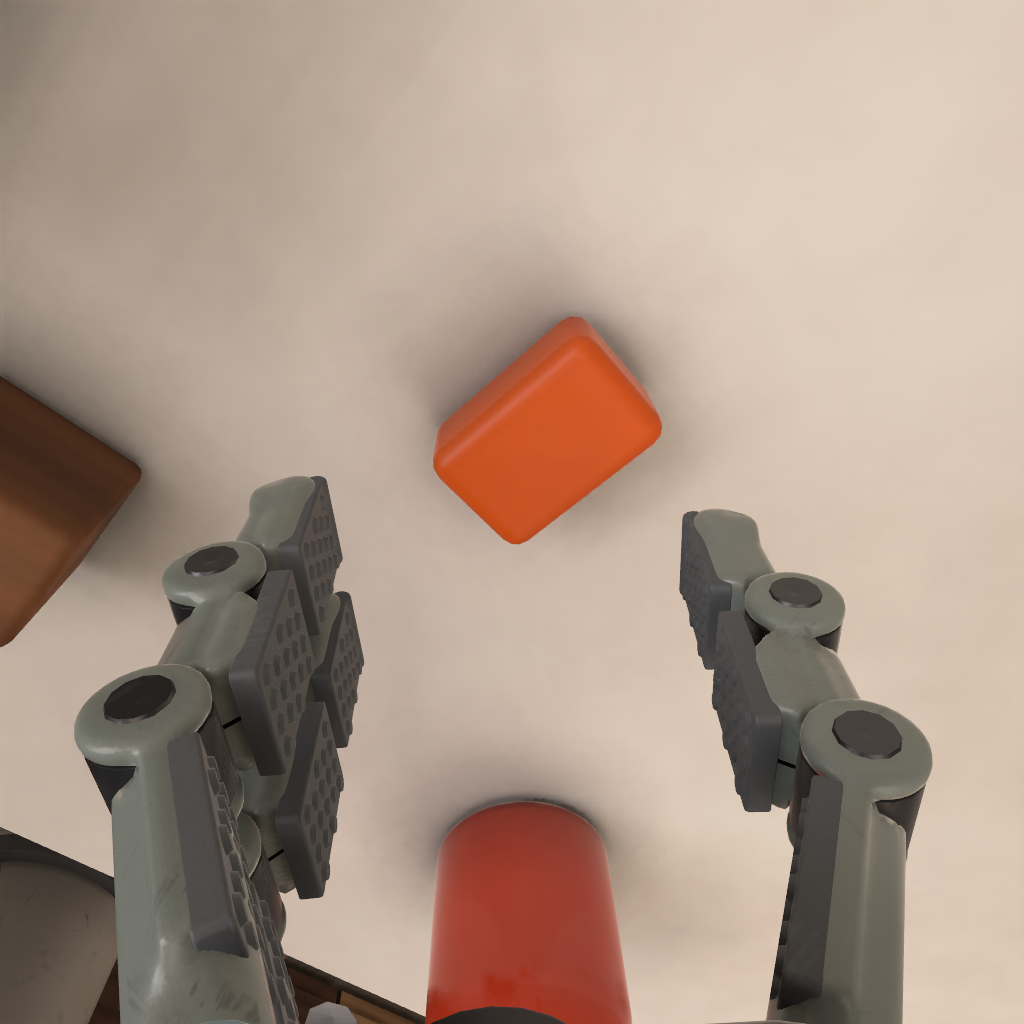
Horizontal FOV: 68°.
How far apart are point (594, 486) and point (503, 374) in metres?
0.043

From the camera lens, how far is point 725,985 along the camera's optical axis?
1.302 ft

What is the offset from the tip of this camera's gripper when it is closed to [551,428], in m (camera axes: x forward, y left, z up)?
(0.067, -0.011, 0.037)

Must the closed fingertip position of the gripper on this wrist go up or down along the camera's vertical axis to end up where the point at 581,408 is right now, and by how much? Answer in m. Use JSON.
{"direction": "up", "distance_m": 0.042}

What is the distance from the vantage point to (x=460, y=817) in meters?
0.332

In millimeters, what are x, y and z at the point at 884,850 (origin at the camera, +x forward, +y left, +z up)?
(84, -41, -37)

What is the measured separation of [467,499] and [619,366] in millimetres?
58

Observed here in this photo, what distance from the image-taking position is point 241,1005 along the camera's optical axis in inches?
2.48

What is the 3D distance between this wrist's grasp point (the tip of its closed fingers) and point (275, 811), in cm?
5.8

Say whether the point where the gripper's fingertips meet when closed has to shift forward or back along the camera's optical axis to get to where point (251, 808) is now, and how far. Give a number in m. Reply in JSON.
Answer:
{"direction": "back", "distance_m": 0.038}

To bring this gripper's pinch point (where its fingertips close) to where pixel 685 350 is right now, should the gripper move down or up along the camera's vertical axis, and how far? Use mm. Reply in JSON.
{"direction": "up", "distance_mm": 63}

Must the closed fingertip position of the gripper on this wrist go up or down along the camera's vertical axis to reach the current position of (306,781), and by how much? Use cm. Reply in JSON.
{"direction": "down", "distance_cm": 2.6}

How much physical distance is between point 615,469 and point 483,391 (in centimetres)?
4.7

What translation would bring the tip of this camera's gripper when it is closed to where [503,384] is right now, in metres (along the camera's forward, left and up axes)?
(0.075, 0.003, 0.050)

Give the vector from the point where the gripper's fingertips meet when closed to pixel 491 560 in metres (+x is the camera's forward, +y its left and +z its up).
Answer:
(0.125, 0.008, -0.004)

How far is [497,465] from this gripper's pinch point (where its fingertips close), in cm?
7.7

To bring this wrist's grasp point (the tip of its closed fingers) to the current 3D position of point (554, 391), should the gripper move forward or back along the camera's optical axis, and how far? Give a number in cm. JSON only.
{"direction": "forward", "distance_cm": 6.2}

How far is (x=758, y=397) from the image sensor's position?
243mm

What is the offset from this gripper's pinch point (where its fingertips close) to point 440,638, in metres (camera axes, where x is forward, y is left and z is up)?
(0.141, 0.027, -0.034)

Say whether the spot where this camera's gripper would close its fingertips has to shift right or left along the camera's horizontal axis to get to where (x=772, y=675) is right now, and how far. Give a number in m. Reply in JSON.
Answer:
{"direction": "right", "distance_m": 0.035}
